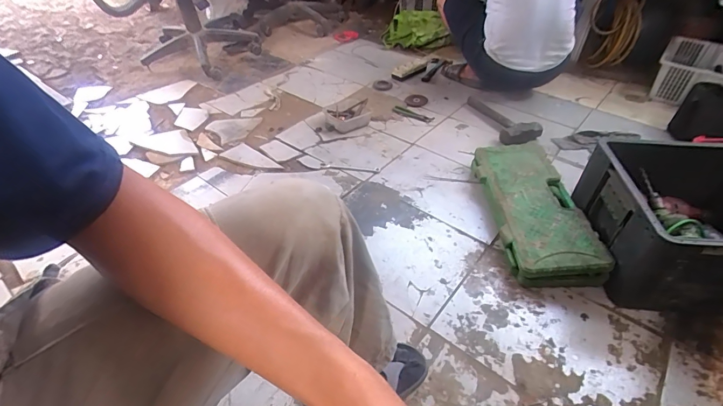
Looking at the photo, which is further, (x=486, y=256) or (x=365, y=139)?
(x=365, y=139)

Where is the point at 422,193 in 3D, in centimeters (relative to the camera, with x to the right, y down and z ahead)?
(17.8, -2.9, 113.8)

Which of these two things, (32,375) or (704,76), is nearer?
(32,375)

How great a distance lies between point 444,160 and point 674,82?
38.19 inches

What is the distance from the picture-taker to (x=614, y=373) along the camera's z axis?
0.733 meters

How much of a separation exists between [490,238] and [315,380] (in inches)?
33.48

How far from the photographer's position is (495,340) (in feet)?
2.584

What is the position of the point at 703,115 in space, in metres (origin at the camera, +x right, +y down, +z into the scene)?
(1.096, -0.280, 1.241)

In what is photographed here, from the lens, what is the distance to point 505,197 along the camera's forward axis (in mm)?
1020

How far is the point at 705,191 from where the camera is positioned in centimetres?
90.7

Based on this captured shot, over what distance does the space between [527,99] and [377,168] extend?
0.723 meters

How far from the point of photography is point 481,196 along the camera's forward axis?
110.0 cm

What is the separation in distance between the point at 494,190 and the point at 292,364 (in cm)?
92.2

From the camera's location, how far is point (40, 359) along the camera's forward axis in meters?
0.271

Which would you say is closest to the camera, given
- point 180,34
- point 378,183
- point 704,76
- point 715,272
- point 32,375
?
point 32,375

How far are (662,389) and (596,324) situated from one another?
14.7 cm

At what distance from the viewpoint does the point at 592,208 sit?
37.80 inches

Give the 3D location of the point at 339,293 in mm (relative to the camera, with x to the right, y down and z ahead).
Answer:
(-21, 85, 365)

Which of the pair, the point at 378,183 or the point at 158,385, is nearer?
the point at 158,385

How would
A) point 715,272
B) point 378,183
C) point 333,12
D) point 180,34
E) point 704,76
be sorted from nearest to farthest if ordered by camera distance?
point 715,272
point 378,183
point 704,76
point 180,34
point 333,12

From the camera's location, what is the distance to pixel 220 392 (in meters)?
0.337

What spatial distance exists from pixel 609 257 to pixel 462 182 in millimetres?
445

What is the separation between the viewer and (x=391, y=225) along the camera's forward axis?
3.368 feet
